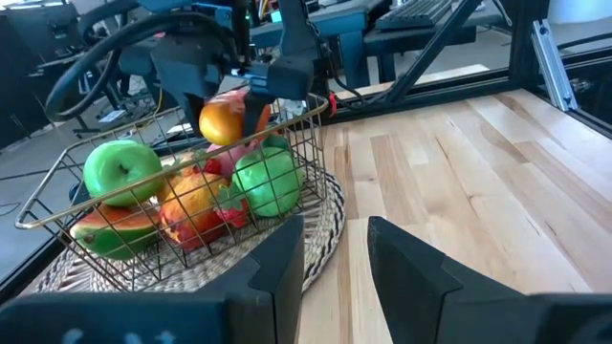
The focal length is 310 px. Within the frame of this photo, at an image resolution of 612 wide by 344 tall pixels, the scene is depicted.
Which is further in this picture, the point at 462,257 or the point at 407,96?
the point at 407,96

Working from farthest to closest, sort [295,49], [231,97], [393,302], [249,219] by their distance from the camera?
[295,49] → [249,219] → [231,97] → [393,302]

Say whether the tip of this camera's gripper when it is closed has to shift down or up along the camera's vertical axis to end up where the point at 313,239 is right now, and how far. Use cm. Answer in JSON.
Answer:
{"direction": "down", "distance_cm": 5.0}

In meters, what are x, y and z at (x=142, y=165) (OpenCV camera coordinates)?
(-0.192, -0.011, 0.355)

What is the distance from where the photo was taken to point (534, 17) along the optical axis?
47.4cm

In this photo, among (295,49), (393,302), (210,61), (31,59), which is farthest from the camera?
(31,59)

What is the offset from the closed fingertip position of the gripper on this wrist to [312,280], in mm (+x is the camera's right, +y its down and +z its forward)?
(-7, 80, 181)

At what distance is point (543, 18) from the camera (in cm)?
47.3

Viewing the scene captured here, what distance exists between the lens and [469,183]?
360 mm

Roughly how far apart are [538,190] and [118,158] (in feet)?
1.506

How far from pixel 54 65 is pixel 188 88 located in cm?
474.2

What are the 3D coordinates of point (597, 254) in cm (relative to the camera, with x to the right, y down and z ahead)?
(23.6, 6.5, 25.1)

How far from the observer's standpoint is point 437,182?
1.228ft

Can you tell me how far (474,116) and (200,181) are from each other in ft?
1.387

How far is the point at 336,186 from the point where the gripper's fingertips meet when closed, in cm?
29.7

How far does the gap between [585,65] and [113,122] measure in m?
4.497

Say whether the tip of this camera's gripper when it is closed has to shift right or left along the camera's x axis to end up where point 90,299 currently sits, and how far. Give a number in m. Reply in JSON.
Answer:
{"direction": "left", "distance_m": 0.035}

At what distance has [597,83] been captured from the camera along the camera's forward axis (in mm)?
512

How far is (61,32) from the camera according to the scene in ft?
11.958

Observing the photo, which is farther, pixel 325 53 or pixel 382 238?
pixel 325 53

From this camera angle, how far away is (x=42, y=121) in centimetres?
387.4

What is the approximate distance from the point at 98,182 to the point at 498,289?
0.382 m

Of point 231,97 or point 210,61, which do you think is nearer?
point 210,61

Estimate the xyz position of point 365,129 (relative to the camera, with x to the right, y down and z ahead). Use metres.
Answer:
(0.100, -0.081, 0.542)

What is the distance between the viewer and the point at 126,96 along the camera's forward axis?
413.3cm

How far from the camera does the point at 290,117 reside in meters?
0.586

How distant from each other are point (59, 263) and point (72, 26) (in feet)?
14.856
